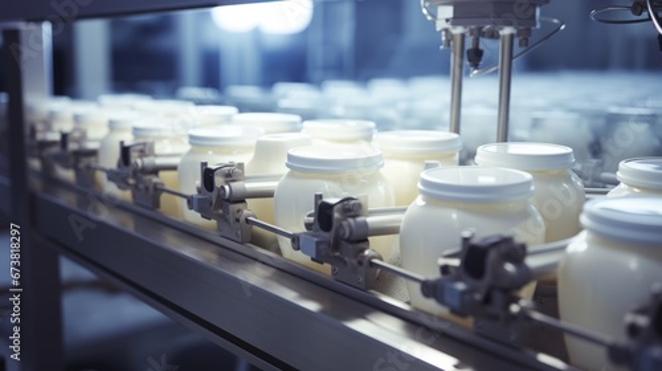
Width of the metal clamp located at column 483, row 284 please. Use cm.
6.6 centimetres

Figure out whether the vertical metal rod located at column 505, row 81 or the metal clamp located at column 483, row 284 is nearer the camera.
the metal clamp

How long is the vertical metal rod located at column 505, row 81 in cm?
12.6 centimetres

